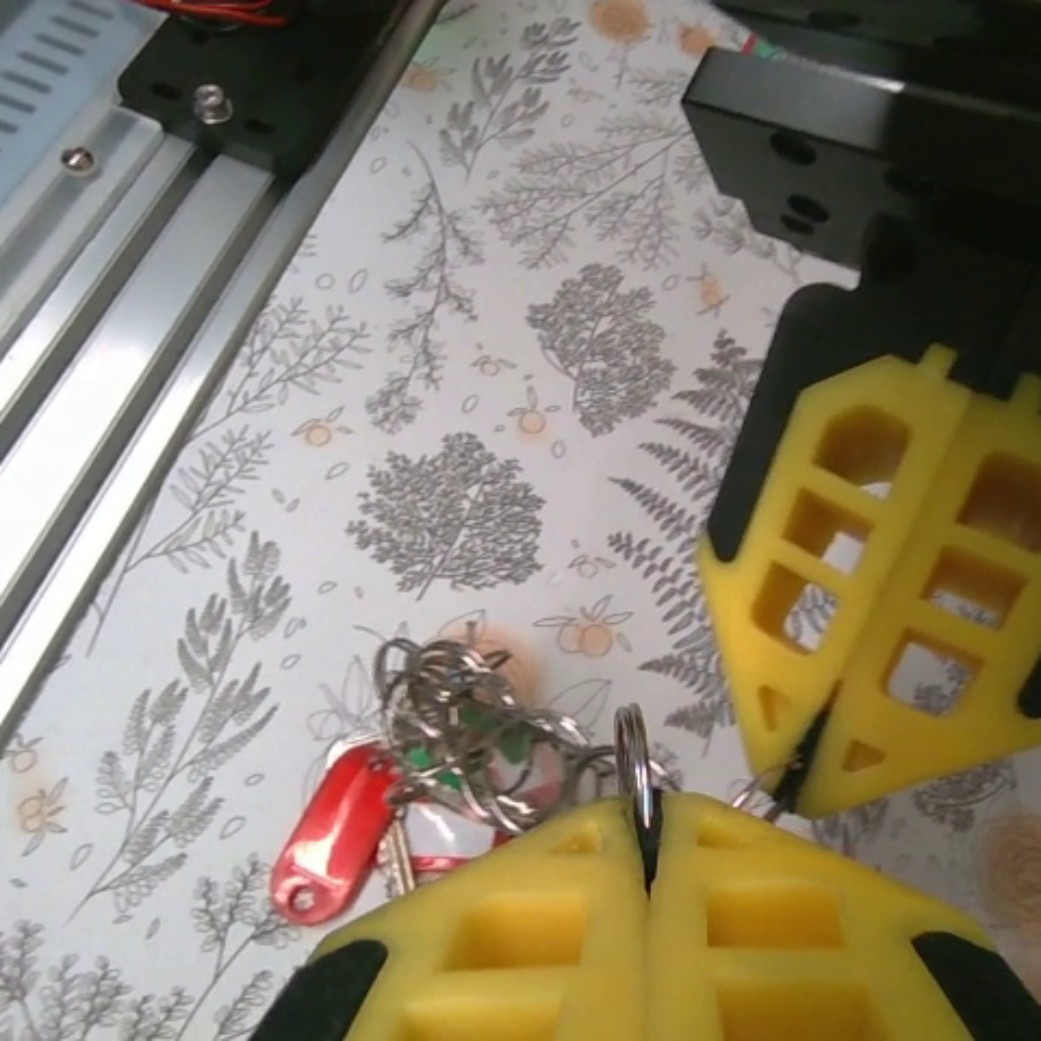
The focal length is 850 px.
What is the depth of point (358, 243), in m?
0.313
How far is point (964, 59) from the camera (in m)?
0.089
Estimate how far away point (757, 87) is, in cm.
10.7
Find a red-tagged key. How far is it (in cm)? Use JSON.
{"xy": [322, 866], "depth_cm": 22.9}
